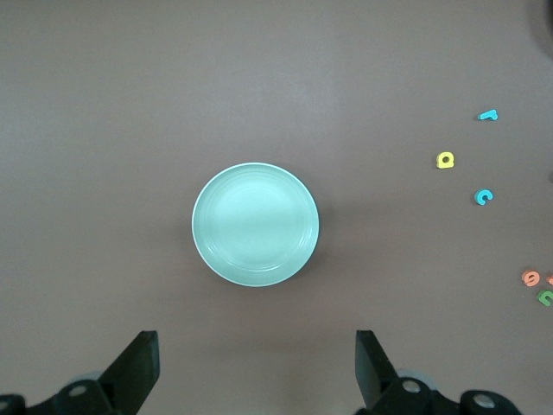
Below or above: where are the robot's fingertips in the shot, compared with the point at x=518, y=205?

Below.

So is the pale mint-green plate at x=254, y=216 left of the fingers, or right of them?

Left.

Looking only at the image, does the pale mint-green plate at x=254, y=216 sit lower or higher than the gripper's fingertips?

Higher.

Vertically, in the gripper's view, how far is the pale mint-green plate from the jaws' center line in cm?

2.1cm up.

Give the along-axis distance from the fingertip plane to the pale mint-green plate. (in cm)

37.7cm.

